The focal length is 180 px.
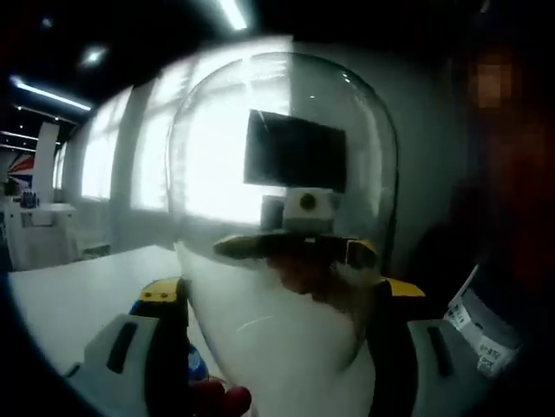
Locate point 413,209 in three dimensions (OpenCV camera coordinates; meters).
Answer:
(0.875, 0.056, 0.992)

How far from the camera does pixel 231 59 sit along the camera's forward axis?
4.871ft

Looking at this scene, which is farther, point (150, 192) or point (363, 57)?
point (150, 192)

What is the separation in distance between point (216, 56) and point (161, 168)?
1422 mm

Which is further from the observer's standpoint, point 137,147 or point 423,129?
point 137,147

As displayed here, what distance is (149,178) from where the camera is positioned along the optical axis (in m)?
1.577

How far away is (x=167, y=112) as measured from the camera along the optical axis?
1.608 meters

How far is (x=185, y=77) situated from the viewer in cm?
160.2

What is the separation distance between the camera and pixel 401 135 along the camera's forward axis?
1.032m

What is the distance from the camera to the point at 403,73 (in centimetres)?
102.8

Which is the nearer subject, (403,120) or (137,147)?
(403,120)

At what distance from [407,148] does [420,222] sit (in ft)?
1.702

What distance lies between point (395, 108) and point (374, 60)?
557 mm

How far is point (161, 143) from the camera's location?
1585mm

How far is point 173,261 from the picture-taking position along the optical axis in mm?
849

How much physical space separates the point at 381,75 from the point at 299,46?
0.834 m

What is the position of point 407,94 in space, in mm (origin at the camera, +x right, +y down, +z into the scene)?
(1005, -857, 1023)
